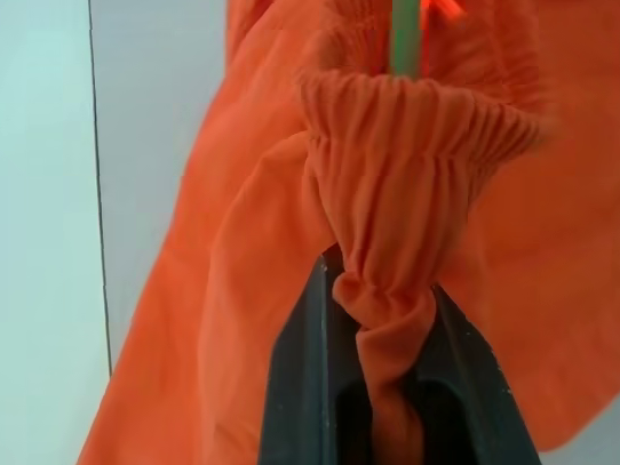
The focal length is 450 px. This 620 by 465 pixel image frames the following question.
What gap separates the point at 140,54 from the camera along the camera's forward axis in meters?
0.313

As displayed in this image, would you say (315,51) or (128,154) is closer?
(315,51)

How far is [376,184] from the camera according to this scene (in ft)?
0.200

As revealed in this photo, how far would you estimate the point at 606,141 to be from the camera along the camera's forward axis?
190mm

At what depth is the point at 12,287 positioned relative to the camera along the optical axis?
11.94 inches

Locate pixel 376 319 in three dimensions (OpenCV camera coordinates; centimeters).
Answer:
(1.0, 1.3, 6.5)

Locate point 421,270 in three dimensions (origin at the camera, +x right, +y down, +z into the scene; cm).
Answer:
(1.6, 0.5, 6.5)

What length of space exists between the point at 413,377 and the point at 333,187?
0.030 metres

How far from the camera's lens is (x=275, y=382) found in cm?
6.2

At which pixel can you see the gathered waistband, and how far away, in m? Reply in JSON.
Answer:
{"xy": [395, 184], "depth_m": 0.060}

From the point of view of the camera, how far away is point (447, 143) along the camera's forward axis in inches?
2.31

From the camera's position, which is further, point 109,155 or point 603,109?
point 109,155

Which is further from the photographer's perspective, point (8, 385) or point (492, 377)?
point (8, 385)

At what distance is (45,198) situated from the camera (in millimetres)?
311

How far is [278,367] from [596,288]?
163mm

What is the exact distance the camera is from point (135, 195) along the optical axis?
289 mm

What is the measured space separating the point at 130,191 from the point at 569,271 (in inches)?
9.86

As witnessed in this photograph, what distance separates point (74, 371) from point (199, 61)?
0.698 feet
